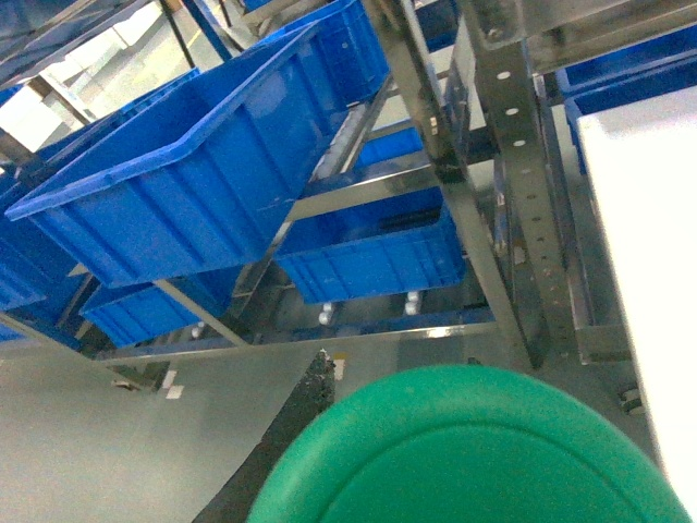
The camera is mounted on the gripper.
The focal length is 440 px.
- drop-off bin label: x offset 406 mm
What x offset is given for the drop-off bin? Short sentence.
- The x offset for the drop-off bin is 406 mm.
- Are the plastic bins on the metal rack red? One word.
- No
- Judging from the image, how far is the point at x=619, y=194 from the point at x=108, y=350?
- 157.9 cm or so.
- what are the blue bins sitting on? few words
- A metal rack
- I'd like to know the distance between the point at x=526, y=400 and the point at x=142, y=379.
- Somewhere around 181.9 cm.
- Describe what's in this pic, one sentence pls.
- Several blue plastic bins sit on a metal rack above a grey floor, with a rounded green object close to the camera at the bottom and a white surface on the right.
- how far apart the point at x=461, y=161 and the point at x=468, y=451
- ~56.6 cm
